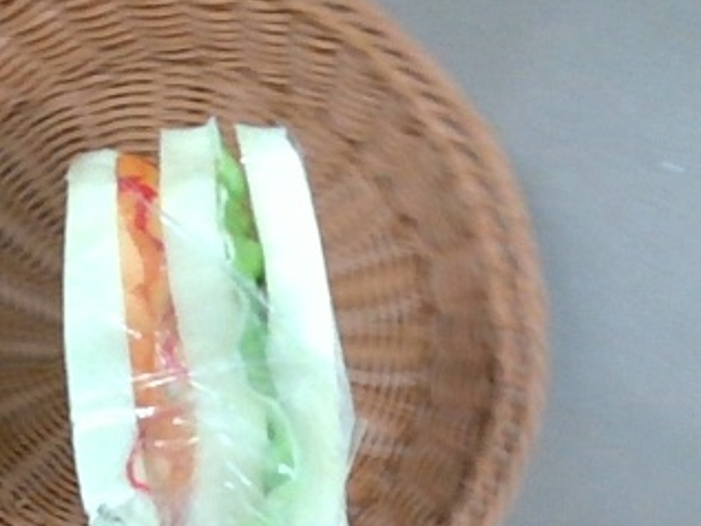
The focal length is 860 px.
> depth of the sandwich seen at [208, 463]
about 131 mm
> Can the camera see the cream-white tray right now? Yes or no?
no
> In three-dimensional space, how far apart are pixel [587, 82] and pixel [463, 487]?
about 165 mm
